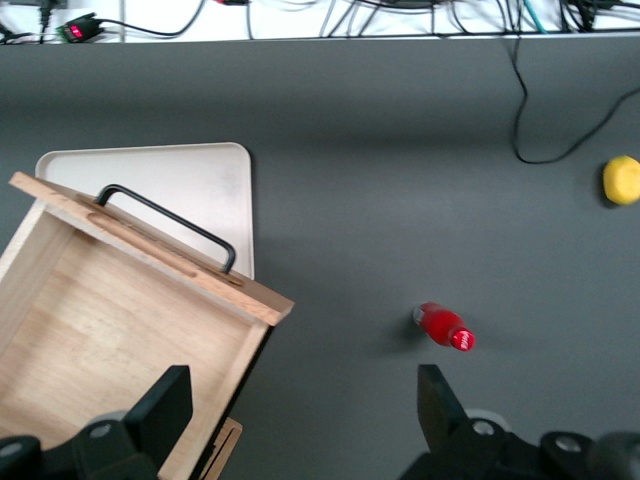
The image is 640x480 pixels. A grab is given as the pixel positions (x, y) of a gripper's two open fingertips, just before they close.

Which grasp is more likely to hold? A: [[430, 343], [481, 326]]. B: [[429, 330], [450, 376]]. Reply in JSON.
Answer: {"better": "A", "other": "misses"}

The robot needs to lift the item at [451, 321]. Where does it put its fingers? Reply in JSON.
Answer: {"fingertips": [[451, 362], [459, 308]]}

